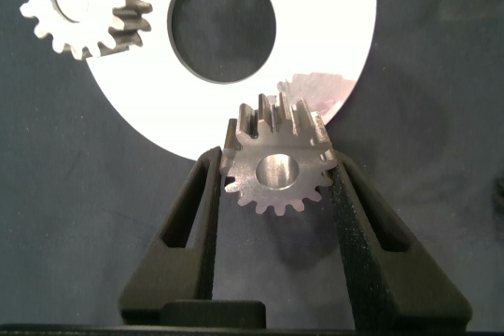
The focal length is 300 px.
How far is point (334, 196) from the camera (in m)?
0.112
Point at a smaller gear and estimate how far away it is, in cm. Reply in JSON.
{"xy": [275, 167], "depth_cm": 11.6}
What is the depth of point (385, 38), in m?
0.144
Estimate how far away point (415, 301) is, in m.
0.065
